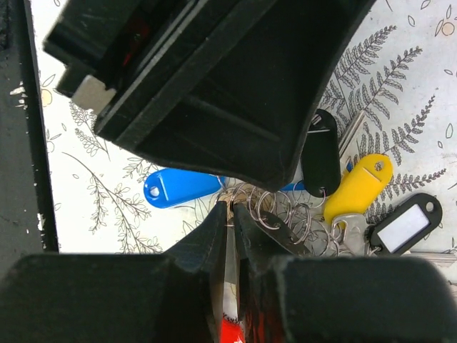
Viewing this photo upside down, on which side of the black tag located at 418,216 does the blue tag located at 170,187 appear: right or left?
right
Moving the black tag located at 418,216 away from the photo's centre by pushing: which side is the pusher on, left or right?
left
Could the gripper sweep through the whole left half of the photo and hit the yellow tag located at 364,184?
no
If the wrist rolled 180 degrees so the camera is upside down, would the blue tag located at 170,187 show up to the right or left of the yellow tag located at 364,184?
right
